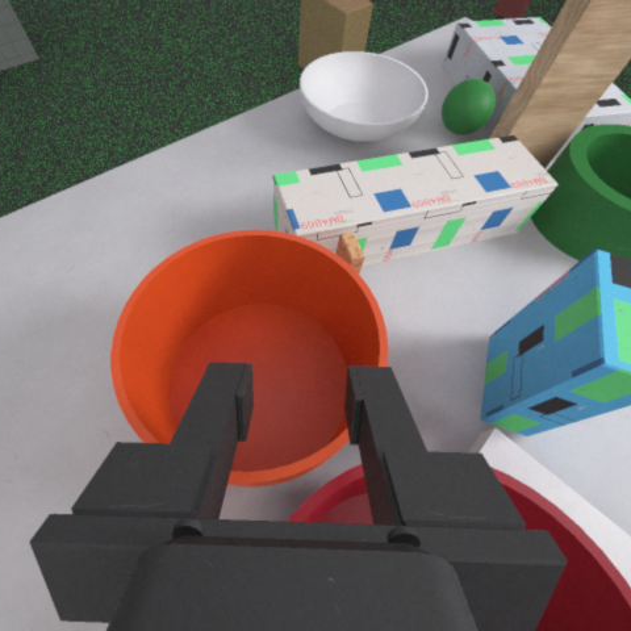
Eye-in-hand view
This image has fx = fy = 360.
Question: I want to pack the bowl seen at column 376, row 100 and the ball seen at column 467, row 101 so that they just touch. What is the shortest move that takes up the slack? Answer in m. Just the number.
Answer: 0.020

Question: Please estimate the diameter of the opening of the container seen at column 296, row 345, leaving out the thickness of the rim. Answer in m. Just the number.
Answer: 0.109

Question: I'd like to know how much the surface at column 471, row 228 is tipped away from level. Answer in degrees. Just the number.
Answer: 90

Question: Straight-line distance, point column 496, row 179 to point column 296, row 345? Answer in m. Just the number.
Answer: 0.168

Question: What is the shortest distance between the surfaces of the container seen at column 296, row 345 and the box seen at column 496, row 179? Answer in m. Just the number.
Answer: 0.015

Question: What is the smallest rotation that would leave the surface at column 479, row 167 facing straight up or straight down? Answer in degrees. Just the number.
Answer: 0

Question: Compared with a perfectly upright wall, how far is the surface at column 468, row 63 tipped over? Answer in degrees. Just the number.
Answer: 0

